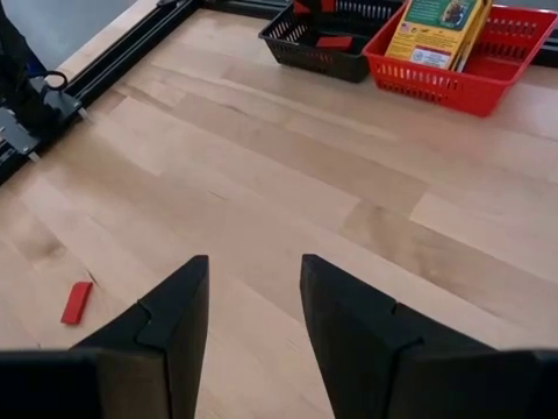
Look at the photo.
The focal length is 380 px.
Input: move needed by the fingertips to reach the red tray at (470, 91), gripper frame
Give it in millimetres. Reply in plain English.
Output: To get to the red tray: 238 mm right, 32 mm up and 300 mm forward.
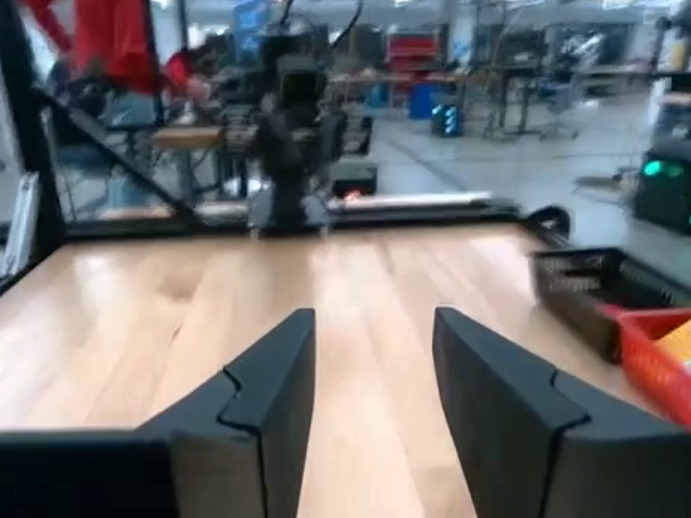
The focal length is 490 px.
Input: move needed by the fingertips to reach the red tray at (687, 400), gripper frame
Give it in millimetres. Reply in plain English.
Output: To get to the red tray: 232 mm right, 160 mm down and 178 mm forward.
